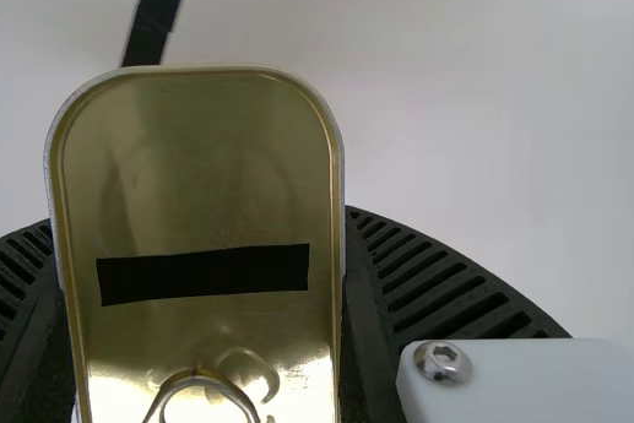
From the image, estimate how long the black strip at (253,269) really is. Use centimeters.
4.0 cm

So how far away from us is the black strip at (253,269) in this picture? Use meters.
0.094 m

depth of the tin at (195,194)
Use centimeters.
9.2 cm

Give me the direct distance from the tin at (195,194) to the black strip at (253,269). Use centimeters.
1.8 cm

